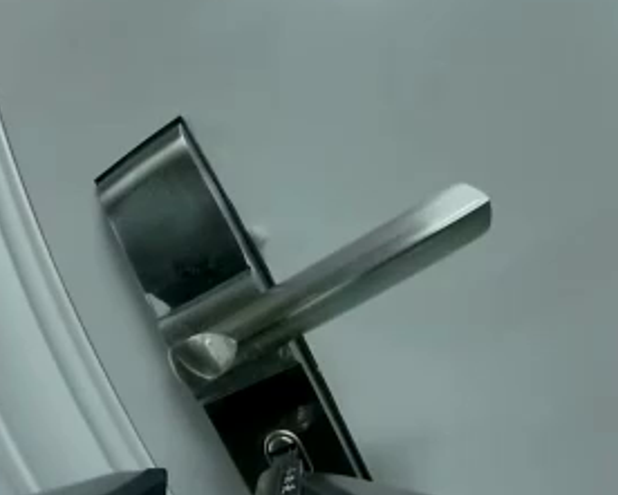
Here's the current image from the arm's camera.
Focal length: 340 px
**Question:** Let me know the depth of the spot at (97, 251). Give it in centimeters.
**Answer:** Its depth is about 19.0cm.

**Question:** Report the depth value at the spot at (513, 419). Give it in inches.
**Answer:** Looks like 6.7in.

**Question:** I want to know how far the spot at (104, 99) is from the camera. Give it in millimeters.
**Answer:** Close to 197mm.

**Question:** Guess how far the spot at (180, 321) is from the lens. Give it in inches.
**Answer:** Roughly 6.8in from the viewpoint.

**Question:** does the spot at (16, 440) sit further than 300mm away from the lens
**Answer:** no

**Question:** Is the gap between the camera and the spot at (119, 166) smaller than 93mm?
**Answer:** no

